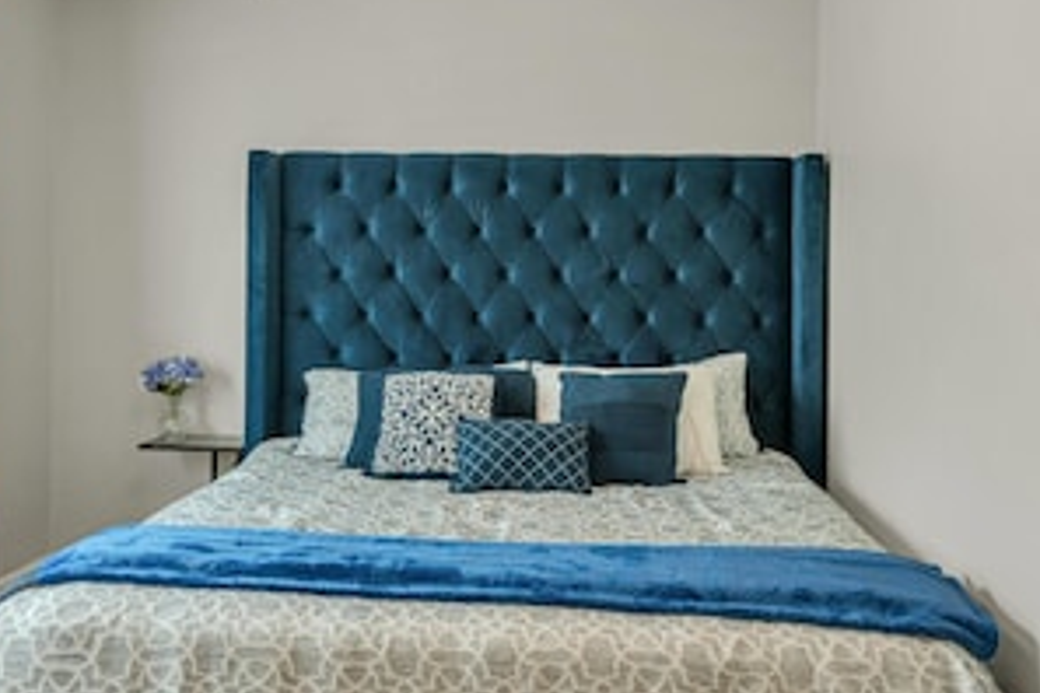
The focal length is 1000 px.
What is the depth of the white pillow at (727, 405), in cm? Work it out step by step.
Edge pixels: (718, 353), (733, 460)
Actual size ≈ 38.2 cm
Size in the image = √((733 - 718)² + (460 - 353)²) = 108 px
Distance = focal length × actual size / size in the image = 1000 × 38.2 / 108 = 353.7 cm
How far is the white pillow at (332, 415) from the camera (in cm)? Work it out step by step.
Edge pixels: (333, 367), (324, 462)
Actual size ≈ 33.3 cm
Size in the image = √((333 - 324)² + (462 - 367)²) = 95 px
Distance = focal length × actual size / size in the image = 1000 × 33.3 / 95 = 350.5 cm
